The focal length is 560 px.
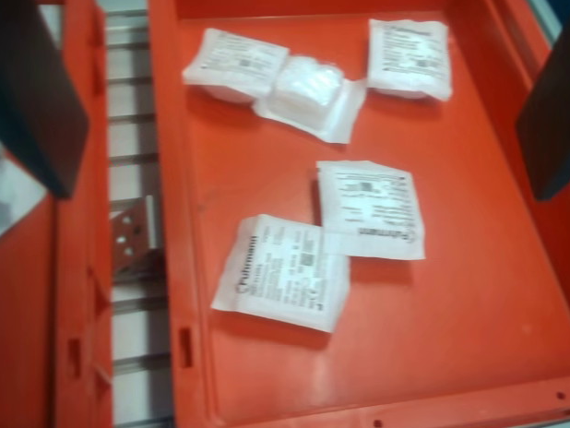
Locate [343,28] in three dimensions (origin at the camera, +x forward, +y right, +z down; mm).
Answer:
(524, 55, -173)

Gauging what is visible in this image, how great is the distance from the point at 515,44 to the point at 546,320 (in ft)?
0.706

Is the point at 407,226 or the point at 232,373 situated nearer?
the point at 232,373

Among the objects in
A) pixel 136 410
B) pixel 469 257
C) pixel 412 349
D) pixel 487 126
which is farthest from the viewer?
pixel 487 126

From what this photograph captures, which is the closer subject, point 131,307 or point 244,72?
point 131,307

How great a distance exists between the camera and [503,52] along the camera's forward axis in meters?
0.461

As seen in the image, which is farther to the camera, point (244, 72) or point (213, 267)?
point (244, 72)

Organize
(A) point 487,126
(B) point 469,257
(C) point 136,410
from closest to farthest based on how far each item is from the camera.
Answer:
(C) point 136,410
(B) point 469,257
(A) point 487,126

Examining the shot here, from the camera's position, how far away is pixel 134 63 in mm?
486

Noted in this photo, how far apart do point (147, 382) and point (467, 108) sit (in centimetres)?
34.2

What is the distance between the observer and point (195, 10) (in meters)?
0.502

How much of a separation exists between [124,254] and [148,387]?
3.45 inches

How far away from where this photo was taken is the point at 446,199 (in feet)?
1.456

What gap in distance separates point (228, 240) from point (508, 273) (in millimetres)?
208

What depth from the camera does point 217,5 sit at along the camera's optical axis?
0.502 meters

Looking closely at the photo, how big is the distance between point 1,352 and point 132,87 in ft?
0.756

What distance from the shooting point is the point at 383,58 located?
0.471 metres

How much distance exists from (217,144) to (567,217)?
0.266 metres

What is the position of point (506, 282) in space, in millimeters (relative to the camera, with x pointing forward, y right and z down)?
(414, 162, 50)

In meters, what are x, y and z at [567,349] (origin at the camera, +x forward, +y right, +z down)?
(0.394, 0.196, 0.094)

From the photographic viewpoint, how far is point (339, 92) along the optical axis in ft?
1.518

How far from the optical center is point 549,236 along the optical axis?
424 millimetres

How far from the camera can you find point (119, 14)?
1.676ft
